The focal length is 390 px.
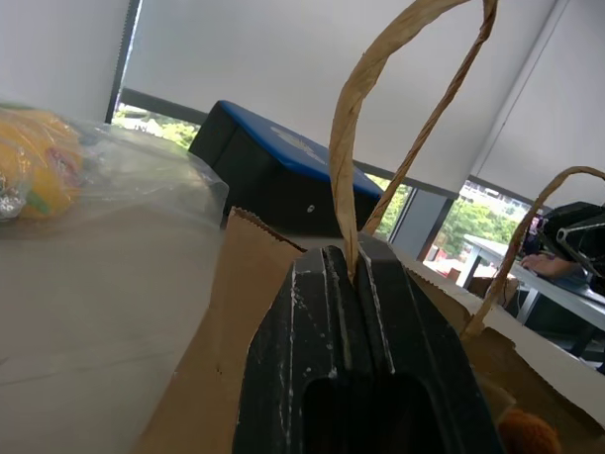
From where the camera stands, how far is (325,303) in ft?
0.22

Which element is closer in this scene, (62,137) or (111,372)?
(111,372)

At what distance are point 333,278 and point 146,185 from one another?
444mm

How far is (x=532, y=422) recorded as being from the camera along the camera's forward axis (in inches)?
3.44

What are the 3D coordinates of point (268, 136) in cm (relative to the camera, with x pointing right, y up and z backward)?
(-4.7, 13.0, -55.5)

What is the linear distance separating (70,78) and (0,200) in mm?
385

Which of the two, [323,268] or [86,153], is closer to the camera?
[323,268]

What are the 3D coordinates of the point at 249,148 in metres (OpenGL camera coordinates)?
(-0.071, 0.105, -0.523)

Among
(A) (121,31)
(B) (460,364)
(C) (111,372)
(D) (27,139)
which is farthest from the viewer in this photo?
(A) (121,31)

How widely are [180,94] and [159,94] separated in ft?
0.13

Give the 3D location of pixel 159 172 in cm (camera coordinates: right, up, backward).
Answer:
(-18.5, 7.1, -50.5)

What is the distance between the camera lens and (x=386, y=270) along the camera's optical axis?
0.07m

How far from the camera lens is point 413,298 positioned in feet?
0.22

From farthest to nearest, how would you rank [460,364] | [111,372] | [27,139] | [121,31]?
1. [121,31]
2. [27,139]
3. [111,372]
4. [460,364]

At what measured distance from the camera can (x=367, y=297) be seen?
6.7 centimetres

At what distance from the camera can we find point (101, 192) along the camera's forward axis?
0.39 metres

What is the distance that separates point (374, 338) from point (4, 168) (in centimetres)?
37.3

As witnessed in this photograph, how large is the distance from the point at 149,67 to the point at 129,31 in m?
0.07

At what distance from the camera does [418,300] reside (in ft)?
0.22

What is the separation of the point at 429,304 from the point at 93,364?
24.7 centimetres

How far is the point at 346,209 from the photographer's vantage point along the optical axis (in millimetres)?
84

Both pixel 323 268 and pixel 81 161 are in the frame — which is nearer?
pixel 323 268

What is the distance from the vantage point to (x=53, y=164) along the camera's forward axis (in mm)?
360
